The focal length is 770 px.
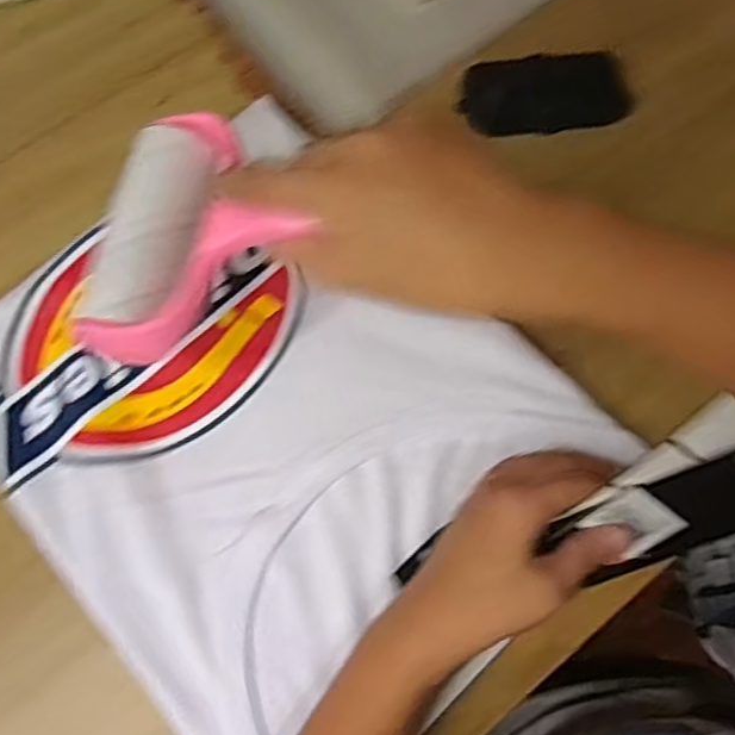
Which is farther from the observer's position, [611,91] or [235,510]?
[611,91]

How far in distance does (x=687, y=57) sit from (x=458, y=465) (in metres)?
0.361

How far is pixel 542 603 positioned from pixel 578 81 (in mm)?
326

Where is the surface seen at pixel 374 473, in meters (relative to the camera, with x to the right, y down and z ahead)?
(0.004, 0.056, 0.416)

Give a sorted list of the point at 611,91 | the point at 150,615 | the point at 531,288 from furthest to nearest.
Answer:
the point at 611,91 → the point at 150,615 → the point at 531,288

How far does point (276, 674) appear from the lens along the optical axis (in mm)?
387

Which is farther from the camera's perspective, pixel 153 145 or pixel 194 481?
pixel 194 481

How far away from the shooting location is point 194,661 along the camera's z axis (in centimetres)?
38.6

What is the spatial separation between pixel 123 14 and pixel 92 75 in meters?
0.051

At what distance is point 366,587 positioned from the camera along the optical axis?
0.400 meters

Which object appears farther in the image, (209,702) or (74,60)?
(74,60)

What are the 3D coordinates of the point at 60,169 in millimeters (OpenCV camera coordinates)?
(-205, -132, 503)

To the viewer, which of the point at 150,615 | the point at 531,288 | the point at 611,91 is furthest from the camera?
the point at 611,91

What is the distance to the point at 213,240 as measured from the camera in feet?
1.019

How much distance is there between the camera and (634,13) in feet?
1.842

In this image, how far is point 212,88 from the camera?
0.513 m

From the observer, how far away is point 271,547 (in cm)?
40.7

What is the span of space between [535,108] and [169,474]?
31.6 centimetres

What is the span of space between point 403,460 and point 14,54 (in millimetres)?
384

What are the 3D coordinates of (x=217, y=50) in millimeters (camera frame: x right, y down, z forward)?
(-105, -221, 519)

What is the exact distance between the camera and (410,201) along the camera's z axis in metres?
0.256

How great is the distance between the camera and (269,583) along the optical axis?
40.2cm

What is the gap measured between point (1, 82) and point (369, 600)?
1.357 ft
